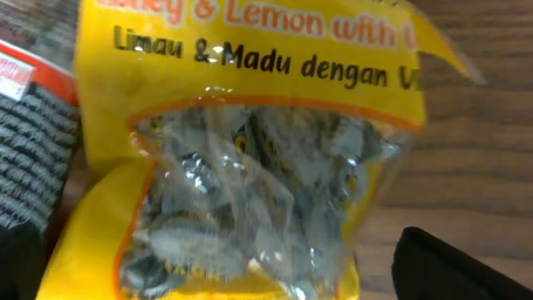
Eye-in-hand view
Q: In the wrist camera image, what side-to-side and up-down translation aligns the tool tip with the yellow packet? Roughly is fine.
A: Move the gripper 1 centimeter to the right and 5 centimeters up.
Q: Depth estimate for the yellow packet, please. Roughly is fine.
A: 7 centimeters.
